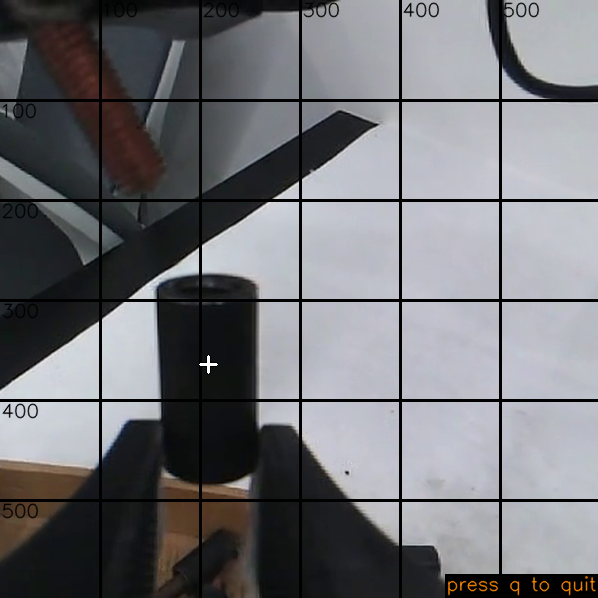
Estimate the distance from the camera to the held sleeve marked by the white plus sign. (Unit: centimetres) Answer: Roughly 11.1 cm
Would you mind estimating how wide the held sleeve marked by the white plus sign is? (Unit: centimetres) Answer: Roughly 1.7 cm
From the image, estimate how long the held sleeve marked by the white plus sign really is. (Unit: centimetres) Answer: Roughly 3.7 cm
